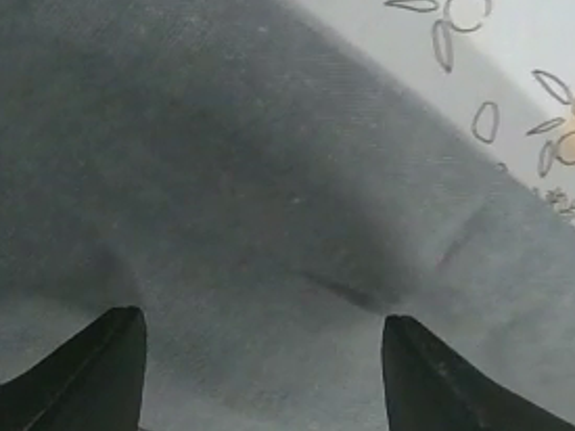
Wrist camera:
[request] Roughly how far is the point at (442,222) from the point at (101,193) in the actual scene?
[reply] Taking depth into account, the point at (442,222) and the point at (101,193) are 6.3 centimetres apart.
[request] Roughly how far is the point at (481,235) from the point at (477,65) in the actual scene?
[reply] Taking depth into account, the point at (481,235) and the point at (477,65) are 3.3 centimetres apart.
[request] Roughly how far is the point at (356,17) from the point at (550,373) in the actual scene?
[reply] Taking depth into account, the point at (356,17) and the point at (550,373) are 9.3 centimetres apart.
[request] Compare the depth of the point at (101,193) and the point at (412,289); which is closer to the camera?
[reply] Of the point at (101,193) and the point at (412,289), nearest the camera position is the point at (101,193).
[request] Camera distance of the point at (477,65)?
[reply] Along the camera's viewing axis, the point at (477,65) is 15.0 centimetres out.
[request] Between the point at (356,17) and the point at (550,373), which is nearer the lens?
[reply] Comparing the point at (550,373) and the point at (356,17), the smaller distance from the camera belongs to the point at (356,17).
